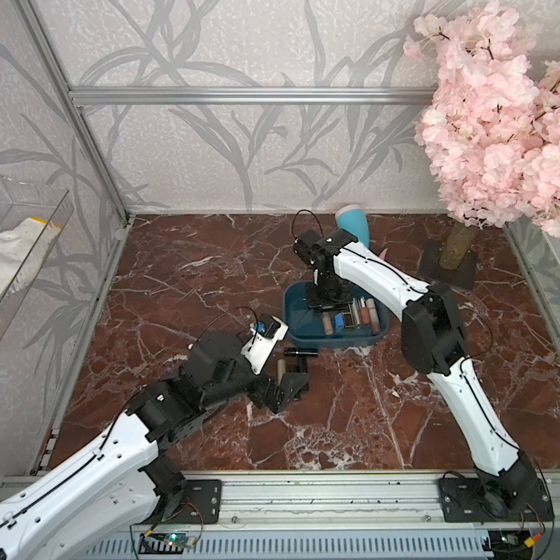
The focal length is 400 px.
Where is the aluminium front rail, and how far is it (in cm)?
(350, 503), 76.2 cm
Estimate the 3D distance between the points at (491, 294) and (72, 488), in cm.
97.5
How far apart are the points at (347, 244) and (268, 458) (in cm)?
45.1
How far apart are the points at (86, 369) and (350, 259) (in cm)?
66.5
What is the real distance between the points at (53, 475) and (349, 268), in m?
0.507
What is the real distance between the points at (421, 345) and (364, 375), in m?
0.337
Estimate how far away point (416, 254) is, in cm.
113.9
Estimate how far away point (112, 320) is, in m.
1.004
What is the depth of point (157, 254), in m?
1.139
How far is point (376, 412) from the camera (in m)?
0.861
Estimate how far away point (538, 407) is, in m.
0.869
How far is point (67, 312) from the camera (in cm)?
99.8
